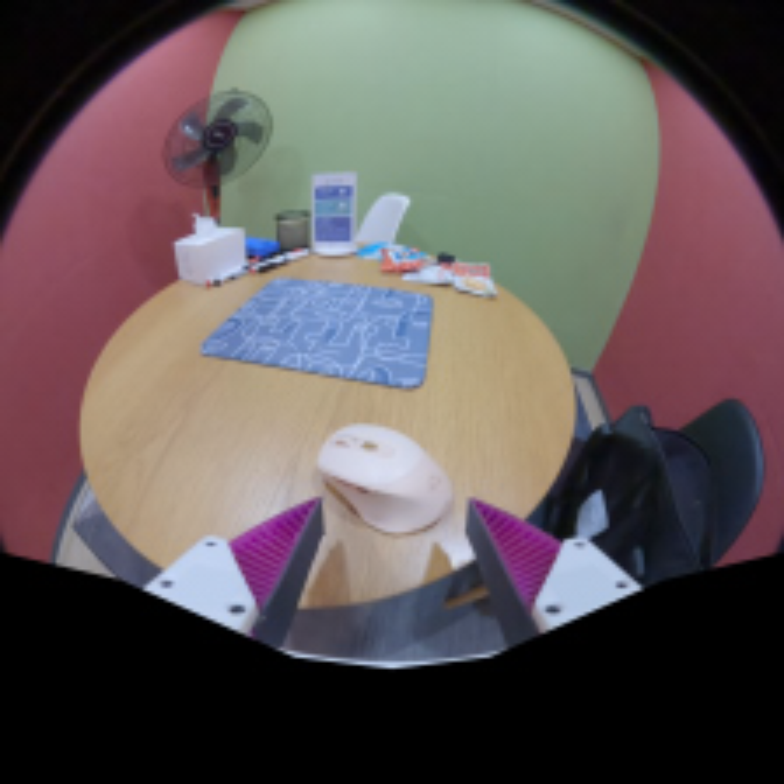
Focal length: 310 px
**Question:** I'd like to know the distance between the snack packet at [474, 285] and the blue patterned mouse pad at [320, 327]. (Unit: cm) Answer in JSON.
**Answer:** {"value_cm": 33.4}

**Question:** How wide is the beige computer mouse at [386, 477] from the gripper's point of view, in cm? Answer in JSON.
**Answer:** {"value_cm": 6.3}

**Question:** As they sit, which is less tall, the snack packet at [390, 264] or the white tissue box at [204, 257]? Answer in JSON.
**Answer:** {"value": "snack packet"}

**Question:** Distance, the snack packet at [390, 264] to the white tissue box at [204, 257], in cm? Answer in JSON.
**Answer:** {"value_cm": 38.1}

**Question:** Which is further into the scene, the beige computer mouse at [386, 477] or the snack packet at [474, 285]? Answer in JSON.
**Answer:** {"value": "snack packet"}

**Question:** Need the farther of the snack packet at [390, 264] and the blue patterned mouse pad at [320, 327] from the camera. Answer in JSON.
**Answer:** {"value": "snack packet"}

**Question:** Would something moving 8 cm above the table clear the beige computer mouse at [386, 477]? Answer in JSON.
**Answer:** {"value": true}

